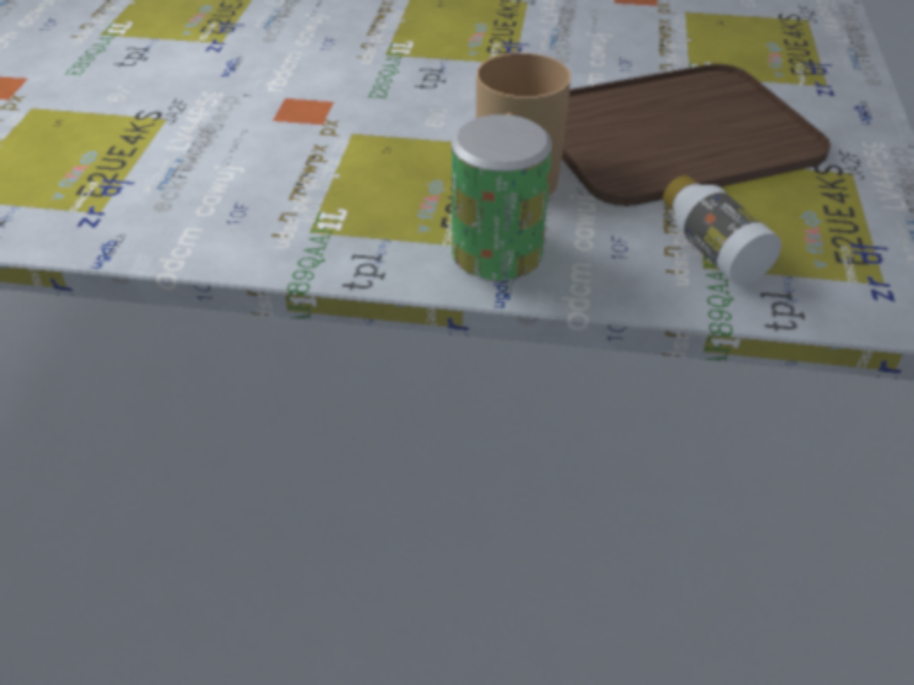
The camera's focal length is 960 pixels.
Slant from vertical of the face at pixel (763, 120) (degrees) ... 90
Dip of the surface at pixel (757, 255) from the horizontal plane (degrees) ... 90
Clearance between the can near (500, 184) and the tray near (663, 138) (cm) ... 8
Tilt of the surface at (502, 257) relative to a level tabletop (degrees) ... 90
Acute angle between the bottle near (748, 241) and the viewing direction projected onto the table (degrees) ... 26
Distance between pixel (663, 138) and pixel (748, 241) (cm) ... 22
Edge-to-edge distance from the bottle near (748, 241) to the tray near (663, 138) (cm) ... 2
